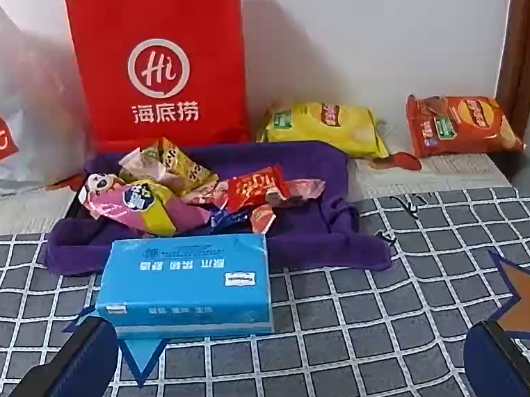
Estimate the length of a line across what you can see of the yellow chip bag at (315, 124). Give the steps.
Physical span ≈ 16.9 cm
Opposite edges: (266, 116), (379, 135)
Span in pixels = √((379 − 266)² + (135 − 116)²) = 115 px
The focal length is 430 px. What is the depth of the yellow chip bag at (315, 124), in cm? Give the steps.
Depth = focal length × physical span ÷ span in pixels = 430 × 16.9 ÷ 115 = 63.2 cm
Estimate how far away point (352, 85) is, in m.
0.690
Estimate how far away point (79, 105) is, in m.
0.586
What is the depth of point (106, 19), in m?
0.470
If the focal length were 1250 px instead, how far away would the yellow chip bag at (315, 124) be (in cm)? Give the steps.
Depth = focal length × physical span ÷ span in pixels = 1250 × 16.9 ÷ 115 = 183.7 cm
